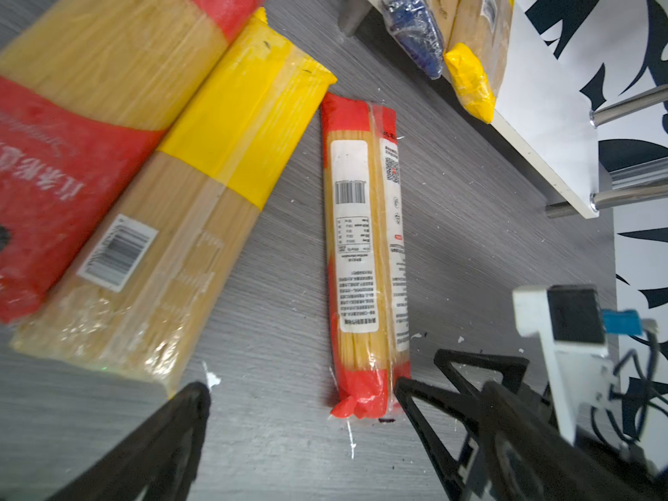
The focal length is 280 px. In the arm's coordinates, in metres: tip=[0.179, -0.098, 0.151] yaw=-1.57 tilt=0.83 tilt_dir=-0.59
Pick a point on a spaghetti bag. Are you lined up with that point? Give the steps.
Spaghetti bag: pixel (369, 331)
Spot straight below the gripper: (238, 345)
Offset right in the picture ≈ 0.101 m
Offset up in the picture ≈ 0.006 m
Picture right, in the arm's axes = (cos(yaw), sin(yaw)) = (cos(-1.57), sin(-1.57)) = (0.001, -1.000)
Picture up, in the arm's axes = (-sin(yaw), cos(yaw)) = (1.000, 0.001)
Move = offset right × picture right + offset up × picture up = 0.101 × (0.001, -1.000) + 0.006 × (1.000, 0.001) = (0.006, -0.101) m
Target = tip + move = (0.179, -0.098) + (0.006, -0.101) = (0.185, -0.199) m
Distance to move = √(0.006² + (-0.101)²) = 0.101 m
Lined up (within 0.02 m)? 0.101 ≥ 0.02, so no
